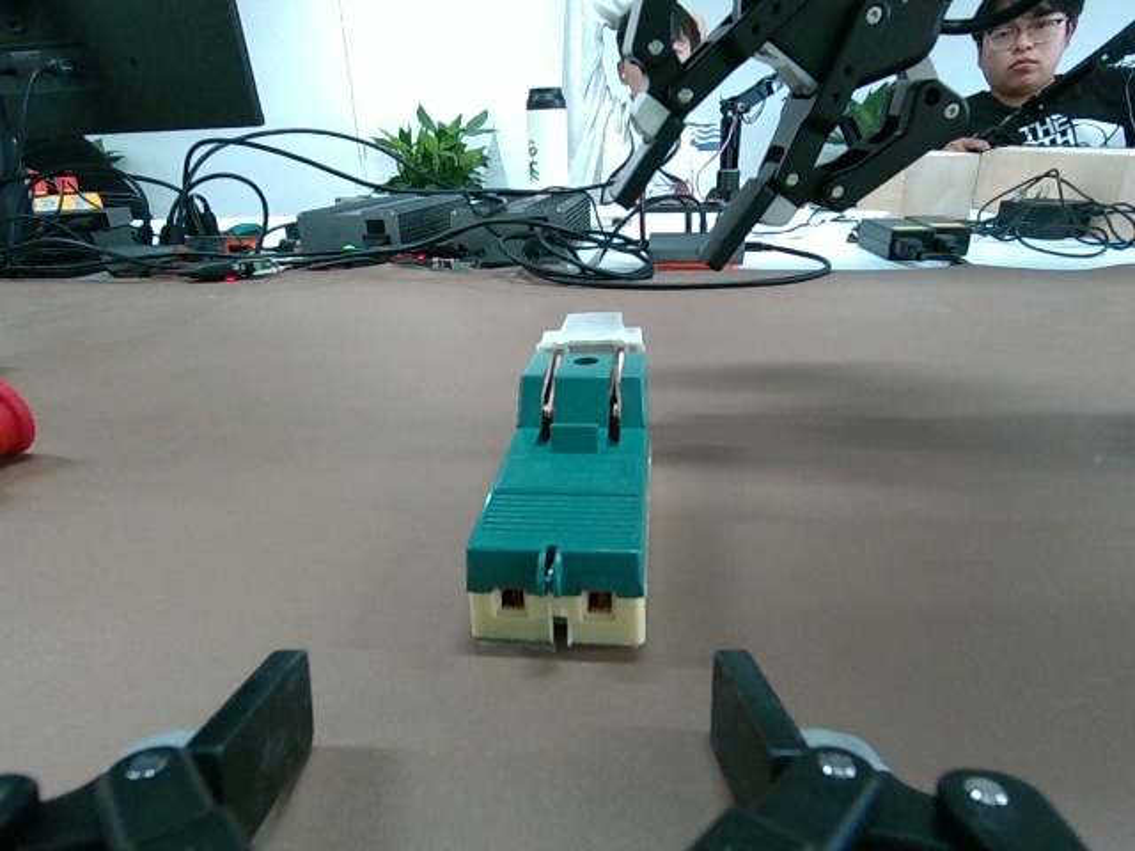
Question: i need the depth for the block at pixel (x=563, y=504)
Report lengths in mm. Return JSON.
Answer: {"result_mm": 182}

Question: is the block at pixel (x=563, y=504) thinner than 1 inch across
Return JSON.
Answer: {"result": false}

